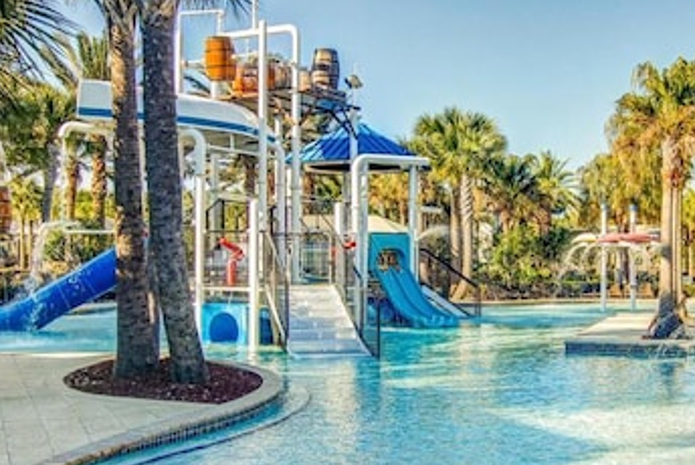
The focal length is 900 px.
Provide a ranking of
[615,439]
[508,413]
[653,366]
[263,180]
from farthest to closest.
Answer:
[263,180], [653,366], [508,413], [615,439]

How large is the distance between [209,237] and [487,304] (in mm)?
16400

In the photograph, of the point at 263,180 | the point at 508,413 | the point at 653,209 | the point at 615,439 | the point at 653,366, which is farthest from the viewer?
the point at 653,209

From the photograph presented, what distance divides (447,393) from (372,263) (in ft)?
42.9

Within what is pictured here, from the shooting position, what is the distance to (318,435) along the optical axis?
8.86 meters

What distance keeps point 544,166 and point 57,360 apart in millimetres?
37803

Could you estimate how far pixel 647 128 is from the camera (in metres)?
18.0

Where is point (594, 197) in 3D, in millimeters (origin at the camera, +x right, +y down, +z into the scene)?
(15828, -2287, 56213)

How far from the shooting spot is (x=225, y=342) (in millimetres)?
17744

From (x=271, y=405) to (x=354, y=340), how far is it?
5.84m

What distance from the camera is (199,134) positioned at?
58.1 ft

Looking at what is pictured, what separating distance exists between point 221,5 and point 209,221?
20.5ft

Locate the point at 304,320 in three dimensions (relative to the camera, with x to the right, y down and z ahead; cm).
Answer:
(-77, 160, 1642)

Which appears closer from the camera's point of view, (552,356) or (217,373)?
(217,373)

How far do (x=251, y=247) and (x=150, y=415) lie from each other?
7290 mm

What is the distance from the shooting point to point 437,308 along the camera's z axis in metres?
24.3

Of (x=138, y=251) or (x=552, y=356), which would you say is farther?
(x=552, y=356)

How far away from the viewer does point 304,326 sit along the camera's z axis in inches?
639

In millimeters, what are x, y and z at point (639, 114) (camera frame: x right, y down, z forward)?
(6047, -2460, 18189)

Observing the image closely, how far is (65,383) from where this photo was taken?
11201 mm

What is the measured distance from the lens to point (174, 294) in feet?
33.9

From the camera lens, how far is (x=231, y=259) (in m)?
18.2

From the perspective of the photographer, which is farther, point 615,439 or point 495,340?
point 495,340
